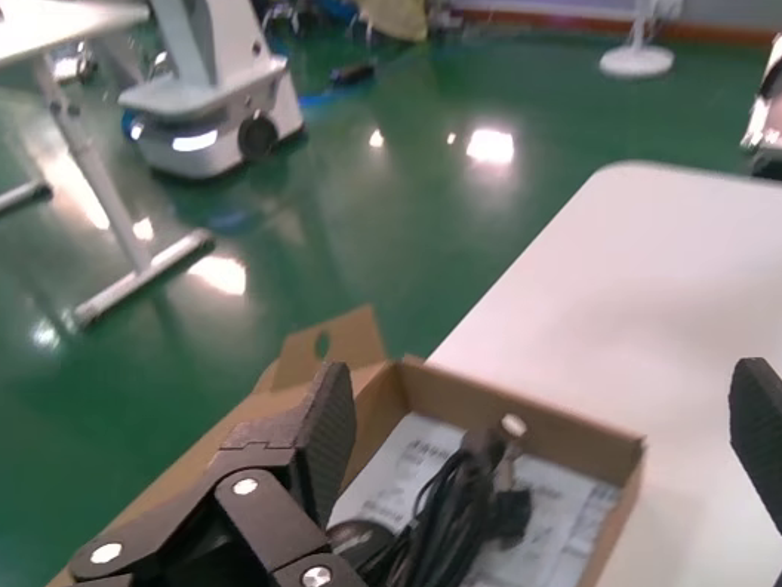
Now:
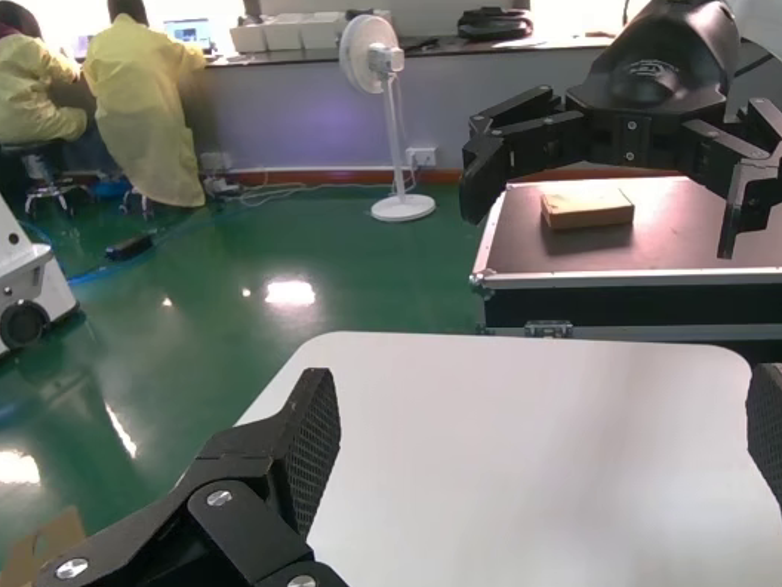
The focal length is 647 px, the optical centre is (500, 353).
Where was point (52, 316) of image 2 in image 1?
[281, 133]
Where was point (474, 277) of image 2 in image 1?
[748, 140]
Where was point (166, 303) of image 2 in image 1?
[377, 136]
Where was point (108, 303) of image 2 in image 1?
[328, 128]
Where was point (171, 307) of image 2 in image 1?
[381, 141]
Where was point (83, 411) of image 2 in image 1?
[299, 230]
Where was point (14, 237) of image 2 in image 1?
[256, 48]
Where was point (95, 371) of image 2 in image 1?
[313, 193]
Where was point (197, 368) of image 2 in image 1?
[409, 204]
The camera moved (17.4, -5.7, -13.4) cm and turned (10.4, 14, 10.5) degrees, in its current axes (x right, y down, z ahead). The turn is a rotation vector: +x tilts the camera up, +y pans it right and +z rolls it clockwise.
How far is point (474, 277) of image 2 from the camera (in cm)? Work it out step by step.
Same point in image 1: (748, 140)
Lens distortion: small
With the camera's turn undone = (748, 140) rotated by (-10.4, -14, -10.5) degrees = (545, 248)
Shift in x = 545 - 474 = 71 px
Pixels from centre = 545 - 500 = 45 px
Depth = (focal length * move right - pixels from centre * move ahead) / shift = (647 * 17.4 - 45 * (-13.4)) / 71 = (11257.8 - (-603)) / 71 = 11860.8 / 71 = 167.1 cm
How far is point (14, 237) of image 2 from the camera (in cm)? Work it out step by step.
Same point in image 1: (256, 48)
Lens distortion: small
With the camera's turn undone = (256, 48) rotated by (-10.4, -14, -10.5) degrees = (29, 216)
Shift in y = 216 - 237 = -21 px
Pixels from centre = 216 - 353 = -137 px
Depth = (focal length * move down - pixels from centre * move ahead) / shift = (647 * (-5.7) - (-137) * (-13.4)) / (-21) = (-3687.9 - 1835.8) / (-21) = -5523.7 / (-21) = 263.0 cm
